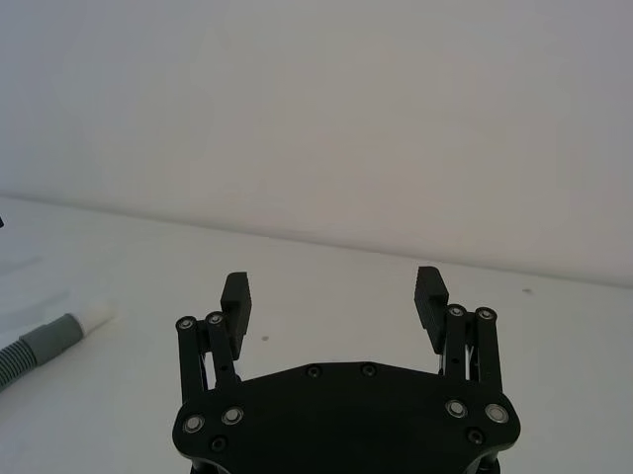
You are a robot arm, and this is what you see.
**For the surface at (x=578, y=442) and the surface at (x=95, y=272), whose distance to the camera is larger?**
The surface at (x=95, y=272)

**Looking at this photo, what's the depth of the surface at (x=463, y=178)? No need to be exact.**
About 0.44 m

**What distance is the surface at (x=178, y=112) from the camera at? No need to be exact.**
About 0.49 m

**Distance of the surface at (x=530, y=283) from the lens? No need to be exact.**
About 0.45 m

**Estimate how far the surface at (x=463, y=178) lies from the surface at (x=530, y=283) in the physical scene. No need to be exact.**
About 0.15 m

